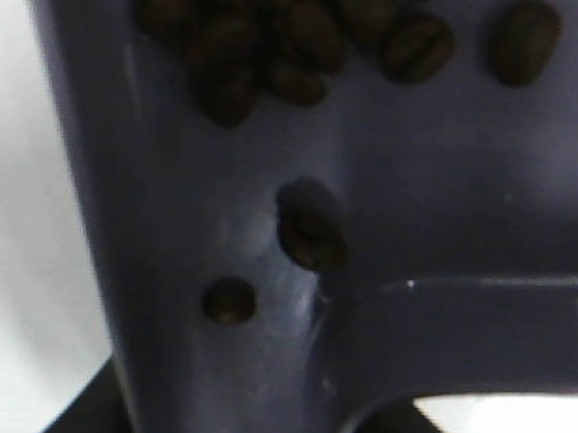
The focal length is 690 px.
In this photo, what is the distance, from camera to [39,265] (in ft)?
0.379

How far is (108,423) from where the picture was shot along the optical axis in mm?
89

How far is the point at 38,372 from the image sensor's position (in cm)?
13.0

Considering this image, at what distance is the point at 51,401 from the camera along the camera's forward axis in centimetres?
13.5

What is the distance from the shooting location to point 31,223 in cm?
11.0

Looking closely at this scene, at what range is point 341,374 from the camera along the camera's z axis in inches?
4.31

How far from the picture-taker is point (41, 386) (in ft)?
0.435

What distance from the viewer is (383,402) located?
9.8 cm
